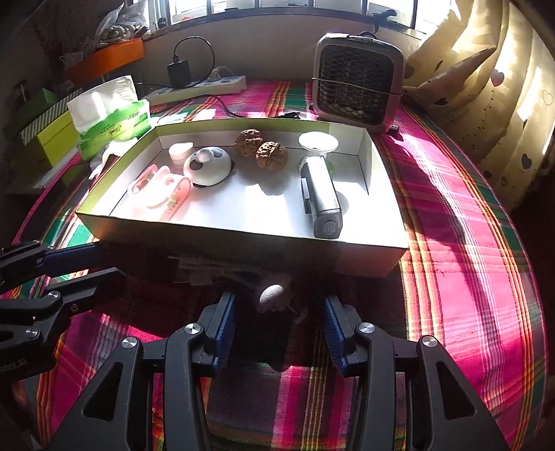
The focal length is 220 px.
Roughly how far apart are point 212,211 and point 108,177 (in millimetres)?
114

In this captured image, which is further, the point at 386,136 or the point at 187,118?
the point at 187,118

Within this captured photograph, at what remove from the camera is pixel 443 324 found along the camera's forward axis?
0.10m

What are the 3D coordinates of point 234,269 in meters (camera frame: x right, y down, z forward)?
(-0.026, 0.026, 0.128)

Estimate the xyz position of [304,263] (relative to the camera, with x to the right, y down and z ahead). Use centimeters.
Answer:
(1.5, 2.2, 12.3)

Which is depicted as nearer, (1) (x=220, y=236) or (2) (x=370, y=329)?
(2) (x=370, y=329)

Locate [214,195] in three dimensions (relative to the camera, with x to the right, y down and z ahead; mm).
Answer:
(-53, -26, 180)

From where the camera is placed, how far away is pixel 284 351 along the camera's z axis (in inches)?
4.11

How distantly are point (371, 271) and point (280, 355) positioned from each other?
0.240ft

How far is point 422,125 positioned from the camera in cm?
32.3

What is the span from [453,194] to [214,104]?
0.39 m

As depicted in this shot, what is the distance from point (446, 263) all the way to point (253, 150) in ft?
0.64

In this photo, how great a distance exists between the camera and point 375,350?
0.06 meters

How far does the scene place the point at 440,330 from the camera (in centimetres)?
10.2

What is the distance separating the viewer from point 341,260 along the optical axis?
11.7cm

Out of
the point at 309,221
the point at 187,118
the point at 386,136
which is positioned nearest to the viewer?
the point at 309,221

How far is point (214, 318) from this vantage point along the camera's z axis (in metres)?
0.09

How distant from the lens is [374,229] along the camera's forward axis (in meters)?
0.15

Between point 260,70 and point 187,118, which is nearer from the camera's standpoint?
point 187,118

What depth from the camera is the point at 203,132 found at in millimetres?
219

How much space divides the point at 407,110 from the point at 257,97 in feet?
1.08

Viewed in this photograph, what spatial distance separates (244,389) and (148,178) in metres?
0.19

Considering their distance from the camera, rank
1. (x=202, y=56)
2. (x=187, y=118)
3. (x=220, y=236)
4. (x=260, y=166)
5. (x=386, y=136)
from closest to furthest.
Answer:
(x=220, y=236), (x=260, y=166), (x=386, y=136), (x=187, y=118), (x=202, y=56)
